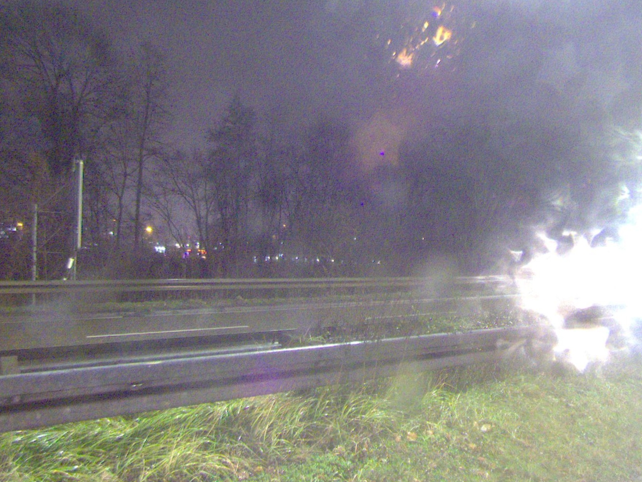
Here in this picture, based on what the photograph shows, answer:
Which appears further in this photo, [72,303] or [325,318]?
[72,303]

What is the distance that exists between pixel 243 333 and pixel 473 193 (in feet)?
63.2

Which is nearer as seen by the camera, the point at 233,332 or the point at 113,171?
the point at 233,332

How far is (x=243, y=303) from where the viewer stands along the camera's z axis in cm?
1386

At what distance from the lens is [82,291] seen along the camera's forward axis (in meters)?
13.3

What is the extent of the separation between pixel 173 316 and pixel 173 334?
3.19 meters

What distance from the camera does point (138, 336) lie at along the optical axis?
8131mm

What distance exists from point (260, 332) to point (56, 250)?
24.5ft

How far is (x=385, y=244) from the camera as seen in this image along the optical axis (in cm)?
2189

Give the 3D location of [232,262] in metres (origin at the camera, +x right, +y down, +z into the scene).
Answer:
(-3.28, 0.77, 17.91)

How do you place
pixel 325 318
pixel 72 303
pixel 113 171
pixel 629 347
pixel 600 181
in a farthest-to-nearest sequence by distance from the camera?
pixel 113 171 → pixel 600 181 → pixel 72 303 → pixel 629 347 → pixel 325 318

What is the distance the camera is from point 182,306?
512 inches

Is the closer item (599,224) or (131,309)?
(131,309)

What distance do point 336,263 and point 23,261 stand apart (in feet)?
37.2

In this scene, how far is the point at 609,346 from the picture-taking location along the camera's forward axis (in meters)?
5.70

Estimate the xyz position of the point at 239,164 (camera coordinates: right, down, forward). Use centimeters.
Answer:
(-680, -616, 4042)

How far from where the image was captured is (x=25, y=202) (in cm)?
1284

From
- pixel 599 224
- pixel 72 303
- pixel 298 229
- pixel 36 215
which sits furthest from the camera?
pixel 599 224

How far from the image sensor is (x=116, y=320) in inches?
402

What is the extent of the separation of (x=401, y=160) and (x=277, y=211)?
21.5 m

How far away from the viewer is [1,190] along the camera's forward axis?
48.1 ft

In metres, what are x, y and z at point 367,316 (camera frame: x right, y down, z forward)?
(0.40, 0.62, 4.03)

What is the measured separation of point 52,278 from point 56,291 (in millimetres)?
323
